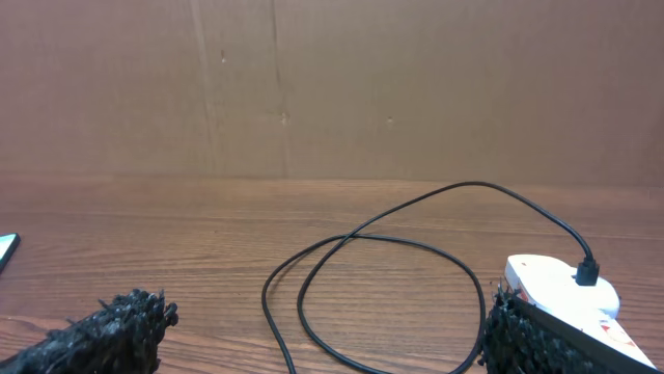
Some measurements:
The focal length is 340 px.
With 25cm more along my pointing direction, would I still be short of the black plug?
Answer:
No.
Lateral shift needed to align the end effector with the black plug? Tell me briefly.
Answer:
21.3cm right, roughly.
